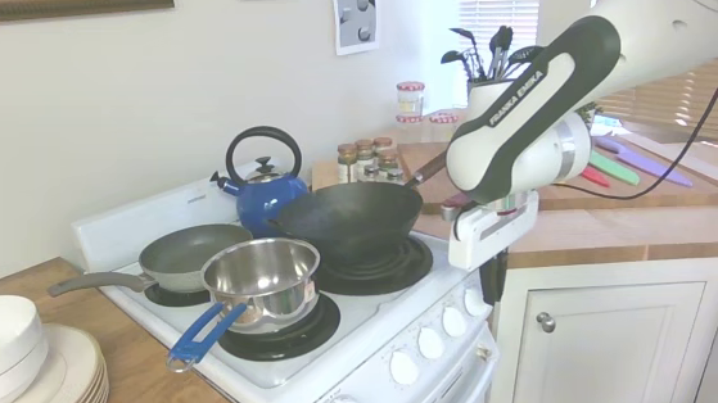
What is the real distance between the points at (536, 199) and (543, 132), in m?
0.302
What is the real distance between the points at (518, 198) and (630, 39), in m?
0.308
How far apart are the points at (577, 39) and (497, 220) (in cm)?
32.8
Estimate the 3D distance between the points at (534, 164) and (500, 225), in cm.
18.2
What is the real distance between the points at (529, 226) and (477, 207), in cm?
15.0
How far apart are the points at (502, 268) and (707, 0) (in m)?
0.472
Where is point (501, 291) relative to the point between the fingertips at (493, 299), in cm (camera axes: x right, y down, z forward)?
0.8, -1.4, -1.1
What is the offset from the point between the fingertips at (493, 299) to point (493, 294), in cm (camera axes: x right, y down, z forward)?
-0.7, -1.2, -1.8
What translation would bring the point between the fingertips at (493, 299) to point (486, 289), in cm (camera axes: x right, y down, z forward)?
-1.6, -1.8, -1.1
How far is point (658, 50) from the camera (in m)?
0.427
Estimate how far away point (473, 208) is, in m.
0.705
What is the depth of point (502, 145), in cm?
54.5
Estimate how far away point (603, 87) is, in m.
0.462
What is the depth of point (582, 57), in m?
0.453
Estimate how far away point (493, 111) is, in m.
0.550
